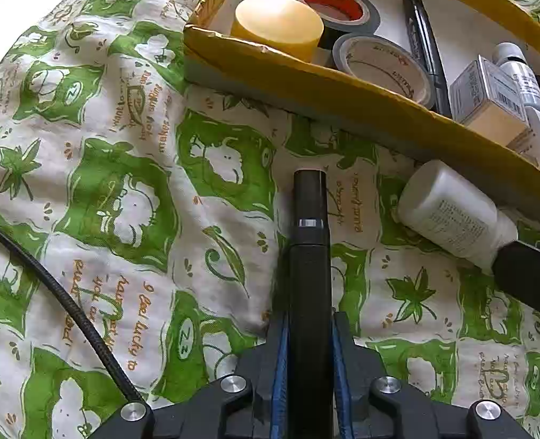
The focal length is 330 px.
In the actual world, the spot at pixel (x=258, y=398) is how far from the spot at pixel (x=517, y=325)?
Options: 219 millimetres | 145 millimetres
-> 145 millimetres
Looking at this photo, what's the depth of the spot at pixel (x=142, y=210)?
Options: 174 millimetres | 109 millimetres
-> 109 millimetres
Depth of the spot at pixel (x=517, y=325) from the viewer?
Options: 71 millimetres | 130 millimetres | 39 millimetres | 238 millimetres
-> 130 millimetres
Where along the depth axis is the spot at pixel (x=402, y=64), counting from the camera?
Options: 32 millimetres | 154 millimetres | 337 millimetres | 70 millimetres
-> 154 millimetres
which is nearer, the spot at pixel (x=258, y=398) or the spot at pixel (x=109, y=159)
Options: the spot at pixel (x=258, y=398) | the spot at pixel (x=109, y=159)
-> the spot at pixel (x=258, y=398)
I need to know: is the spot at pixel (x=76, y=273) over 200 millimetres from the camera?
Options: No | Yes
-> No
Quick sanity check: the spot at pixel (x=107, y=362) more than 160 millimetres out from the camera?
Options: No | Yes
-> No
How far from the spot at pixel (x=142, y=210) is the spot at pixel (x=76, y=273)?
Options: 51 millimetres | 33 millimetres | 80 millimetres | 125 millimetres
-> 33 millimetres
